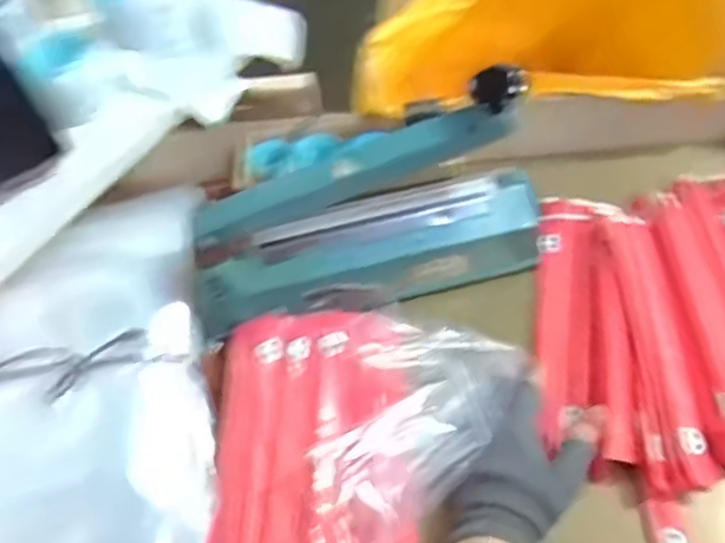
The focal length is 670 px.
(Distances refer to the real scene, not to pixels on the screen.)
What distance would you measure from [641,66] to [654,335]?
0.435 m

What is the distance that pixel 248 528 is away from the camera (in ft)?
1.535

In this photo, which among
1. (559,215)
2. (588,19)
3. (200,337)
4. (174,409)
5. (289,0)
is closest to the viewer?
(174,409)

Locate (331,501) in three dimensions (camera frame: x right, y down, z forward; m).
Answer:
(-0.022, 0.161, 0.473)

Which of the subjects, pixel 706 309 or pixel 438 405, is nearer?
pixel 438 405

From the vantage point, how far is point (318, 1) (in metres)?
1.697

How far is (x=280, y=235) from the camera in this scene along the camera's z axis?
0.583 meters

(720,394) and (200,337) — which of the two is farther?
(200,337)

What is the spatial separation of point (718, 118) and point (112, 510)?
0.648 metres

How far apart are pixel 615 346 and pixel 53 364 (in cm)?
44.7

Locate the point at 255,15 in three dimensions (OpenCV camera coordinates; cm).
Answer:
(-10.6, -25.4, 66.9)

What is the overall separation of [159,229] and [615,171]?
0.437 m

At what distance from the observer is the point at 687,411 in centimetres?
50.3

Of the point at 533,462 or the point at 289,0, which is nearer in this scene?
the point at 533,462

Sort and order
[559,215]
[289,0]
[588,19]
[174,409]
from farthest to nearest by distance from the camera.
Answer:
1. [289,0]
2. [588,19]
3. [559,215]
4. [174,409]

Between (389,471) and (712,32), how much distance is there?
599 millimetres

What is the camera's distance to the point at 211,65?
65.1 cm

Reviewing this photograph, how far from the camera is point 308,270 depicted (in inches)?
23.44

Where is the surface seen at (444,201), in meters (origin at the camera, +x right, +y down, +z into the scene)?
(0.073, -0.062, 0.596)

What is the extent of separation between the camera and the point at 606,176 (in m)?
0.662

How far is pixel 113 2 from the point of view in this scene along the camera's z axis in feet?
2.077

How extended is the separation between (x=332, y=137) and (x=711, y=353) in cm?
37.7

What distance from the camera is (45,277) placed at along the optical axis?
57.4cm
